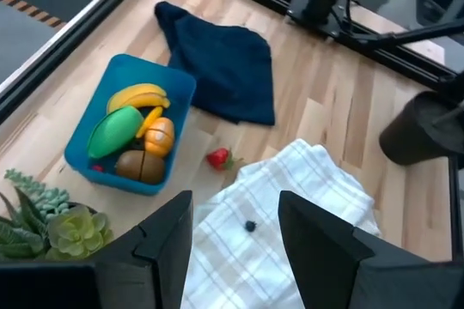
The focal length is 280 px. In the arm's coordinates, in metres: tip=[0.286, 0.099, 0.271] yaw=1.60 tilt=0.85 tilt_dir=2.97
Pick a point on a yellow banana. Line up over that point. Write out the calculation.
Yellow banana: at (138, 95)
Going straight down, the gripper lands at: (175, 272)
Gap right in the picture ≈ -0.075 m
Gap up in the picture ≈ 0.243 m
Picture right, in the arm's axes = (cos(yaw), sin(yaw)) = (cos(1.60), sin(1.60)) = (-0.029, 1.000)
Picture up, in the arm's axes = (-sin(yaw), cos(yaw)) = (-1.000, -0.029)
Move = gap right * picture right + gap up * picture up = -0.075 * (-0.029, 1.000) + 0.243 * (-1.000, -0.029) = (-0.241, -0.082) m
New position = tip + move = (0.286, 0.099) + (-0.241, -0.082) = (0.045, 0.017) m
Length of the move = sqrt((-0.241)^2 + (-0.082)^2) = 0.255 m
Lined up to begin with (within 0.02 m)? 0.255 >= 0.02, so no
